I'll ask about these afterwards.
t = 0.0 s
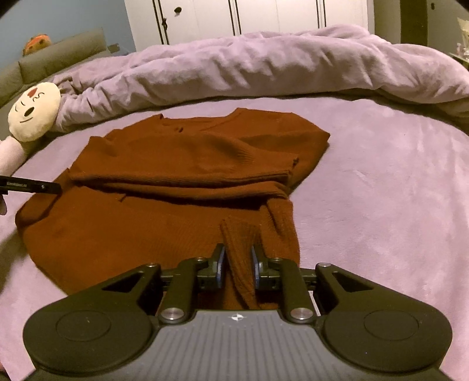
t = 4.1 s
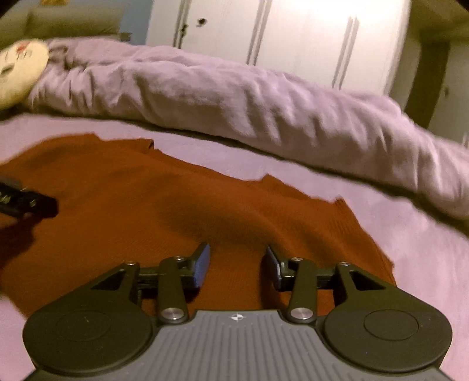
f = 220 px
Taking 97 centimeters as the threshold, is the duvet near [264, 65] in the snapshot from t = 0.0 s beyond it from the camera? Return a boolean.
False

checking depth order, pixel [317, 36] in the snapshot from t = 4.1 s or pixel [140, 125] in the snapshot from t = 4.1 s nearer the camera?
Pixel [140, 125] in the snapshot from t = 4.1 s.

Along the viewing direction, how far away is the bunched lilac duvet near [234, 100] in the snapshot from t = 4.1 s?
34.1 centimeters.

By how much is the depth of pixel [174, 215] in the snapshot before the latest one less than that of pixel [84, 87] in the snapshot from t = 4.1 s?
15.6 centimeters.

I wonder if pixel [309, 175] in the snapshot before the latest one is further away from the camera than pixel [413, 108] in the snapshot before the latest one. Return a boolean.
False

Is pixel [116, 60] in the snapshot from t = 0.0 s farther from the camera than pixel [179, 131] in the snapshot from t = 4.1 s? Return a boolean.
True

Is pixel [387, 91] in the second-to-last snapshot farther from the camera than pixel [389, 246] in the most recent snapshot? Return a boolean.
True

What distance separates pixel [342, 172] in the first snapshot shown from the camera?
23.2 centimeters.

